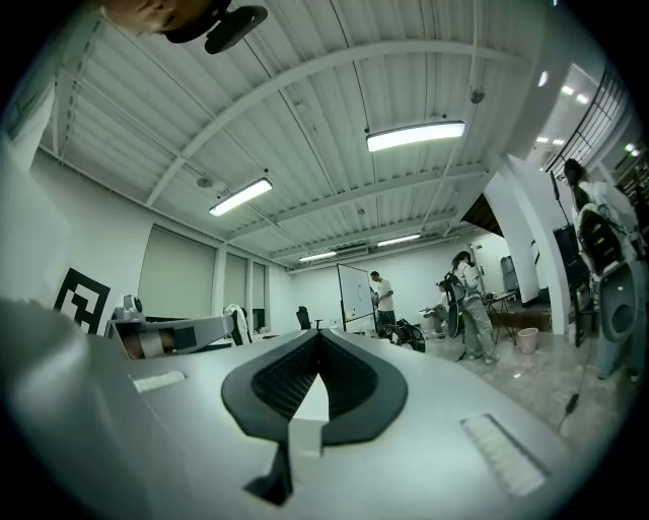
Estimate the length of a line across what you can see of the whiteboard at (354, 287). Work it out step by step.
Physical size ≈ 82.6 cm
Edges: (353, 269), (358, 317)
Apparent size = √((358 − 353)² + (317 − 269)²) = 48 px
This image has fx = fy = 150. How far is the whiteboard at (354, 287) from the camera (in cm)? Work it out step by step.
Distance from the camera = focal length × physical size ÷ apparent size = 150 × 82.6 ÷ 48 = 258.1 cm
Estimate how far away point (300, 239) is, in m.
4.11
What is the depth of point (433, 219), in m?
3.34
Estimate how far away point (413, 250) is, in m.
4.66
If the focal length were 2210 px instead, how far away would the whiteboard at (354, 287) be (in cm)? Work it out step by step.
Distance from the camera = focal length × physical size ÷ apparent size = 2210 × 82.6 ÷ 48 = 3803.0 cm
